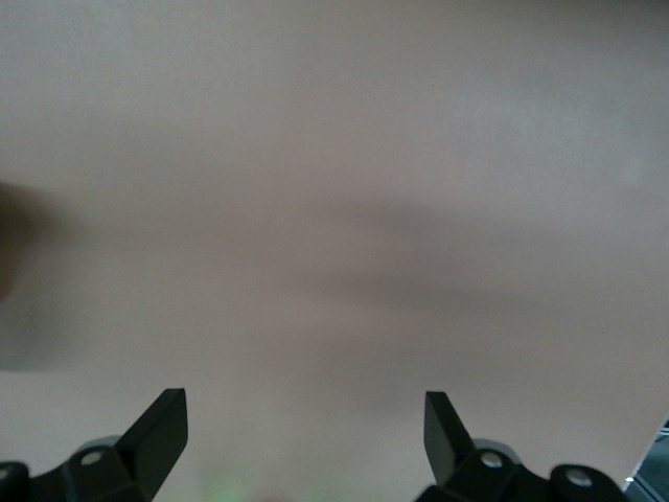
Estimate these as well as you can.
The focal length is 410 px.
(1) camera to the spot at pixel [580, 344] distance pls
1. 24.8in
2. 13.2in
Solution: 1
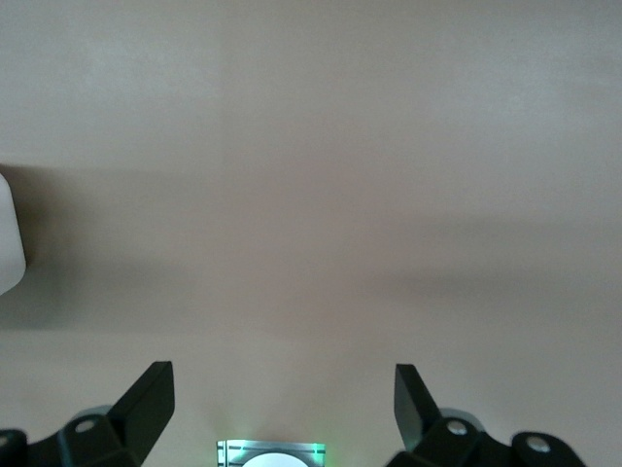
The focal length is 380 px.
(2) camera to the spot at pixel [276, 115] distance pls
1. 9.5in
2. 20.2in
Solution: 2
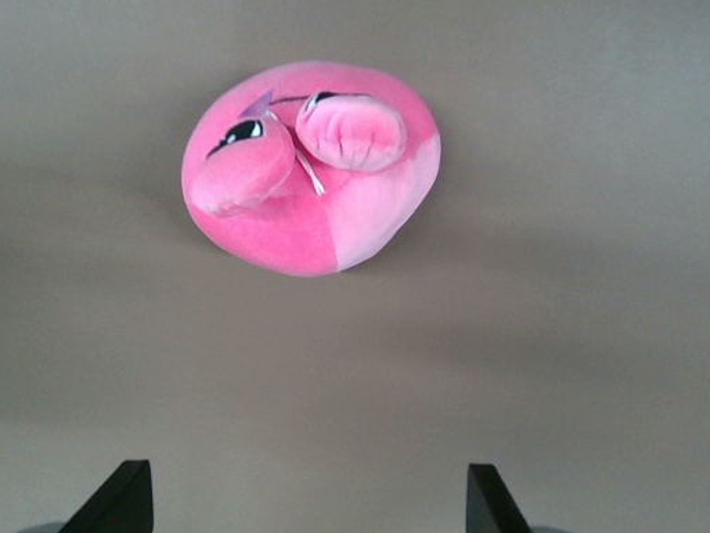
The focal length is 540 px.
(3) camera to the spot at pixel [71, 177] distance pls
1. 7.9in
2. 5.2in
3. 17.8in
4. 11.8in
Solution: 3
